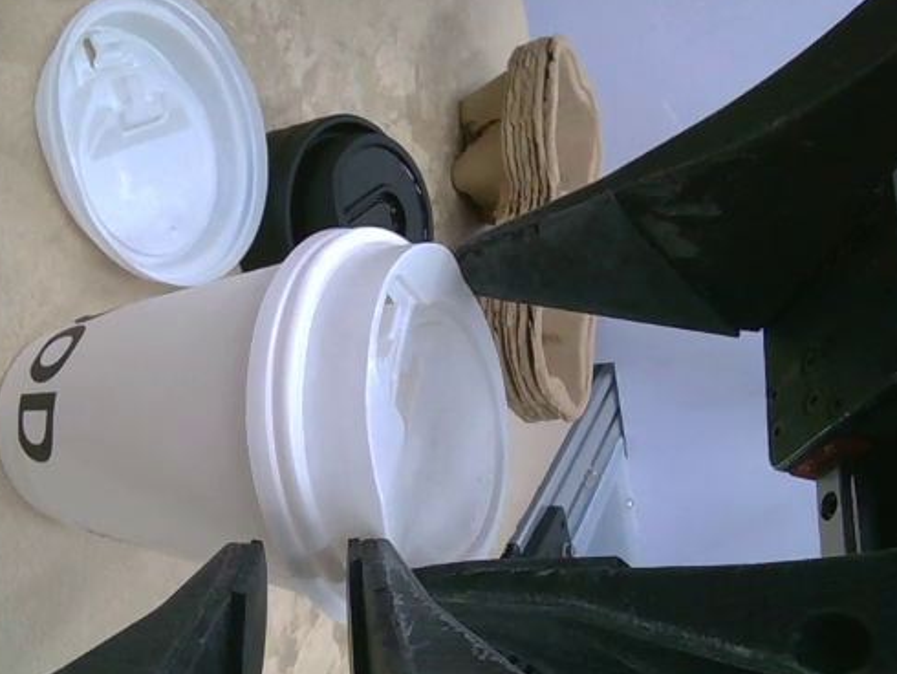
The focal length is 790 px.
To be in line with the brown cup carrier, the fingertips should slide 4.1 in right.
The gap between the jaw tips and the white lid at (147,103) is about 7.1 in.
For the fingertips to be even with the black lid at (346,182), the arm must advance 7.3 in.
Measured along the approach axis, the fingertips are short of the brown cup carrier by 12.0 in.
